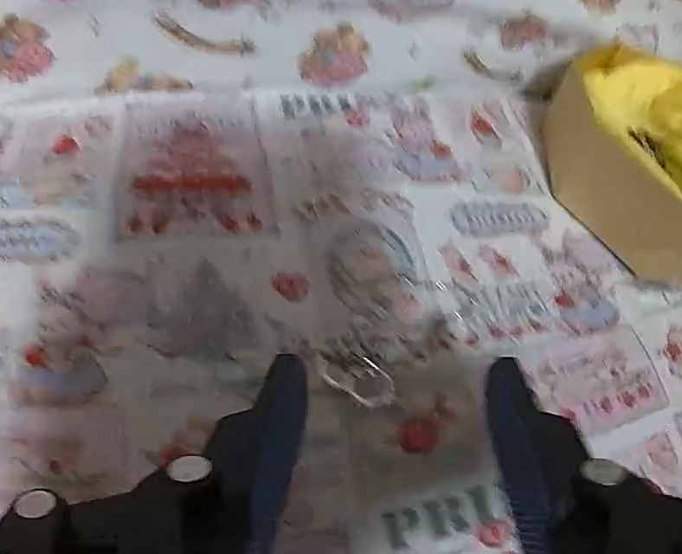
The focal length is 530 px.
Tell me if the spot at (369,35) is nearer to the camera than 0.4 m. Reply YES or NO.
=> YES
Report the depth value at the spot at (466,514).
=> Depth: 0.134 m.
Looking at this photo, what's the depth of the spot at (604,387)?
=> Maybe 0.162 m.
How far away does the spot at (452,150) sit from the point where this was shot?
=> Estimated at 0.209 m.
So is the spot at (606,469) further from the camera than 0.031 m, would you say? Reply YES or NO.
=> YES
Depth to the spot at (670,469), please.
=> Approximately 0.147 m.
